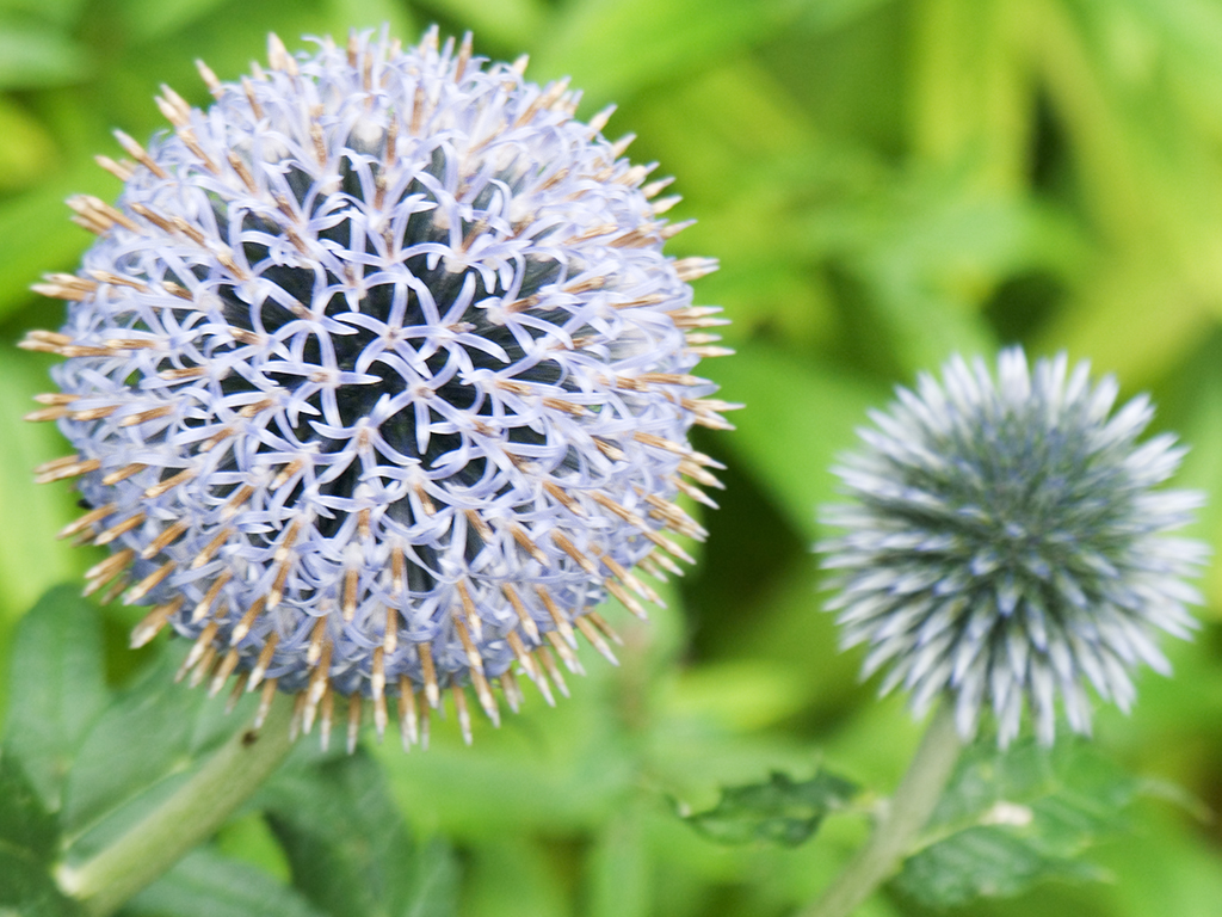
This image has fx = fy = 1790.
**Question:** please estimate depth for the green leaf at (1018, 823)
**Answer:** 0.145 metres

